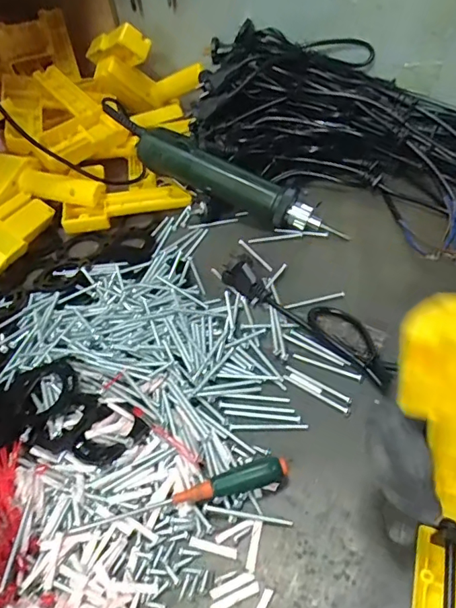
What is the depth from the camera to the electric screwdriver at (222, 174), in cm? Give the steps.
Opposite edges: (108, 116), (348, 236)
Physical size across the line of sight ≈ 29.5 cm
Size in the image = √((348 − 108)² + (236 − 116)²) = 268 px
Focal length ≈ 470 px
Distance = focal length × physical size / size in the image = 470 × 29.5 / 268 = 51.7 cm
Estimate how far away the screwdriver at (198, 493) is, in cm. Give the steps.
Opposite edges: (70, 530), (286, 479)
Physical size across the line of sight ≈ 14.4 cm
Size in the image = √((286 − 70)² + (530 − 479)²) = 222 px
Distance = focal length × physical size / size in the image = 470 × 14.4 / 222 = 30.5 cm
